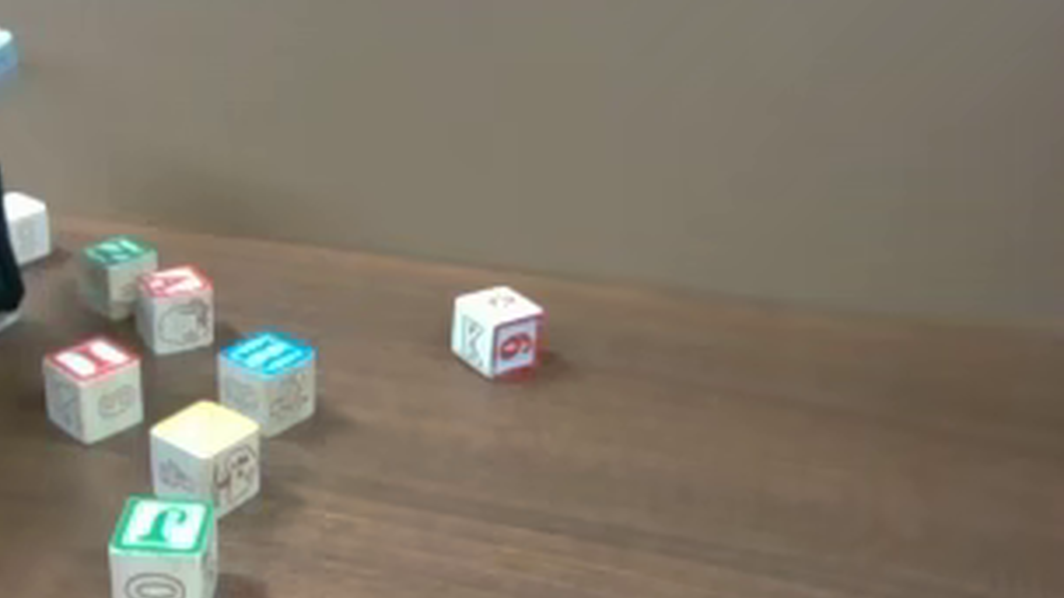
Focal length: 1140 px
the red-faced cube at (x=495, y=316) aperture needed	4.0 cm.
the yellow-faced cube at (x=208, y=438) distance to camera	41.6 cm.
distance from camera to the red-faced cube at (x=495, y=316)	51.8 cm.
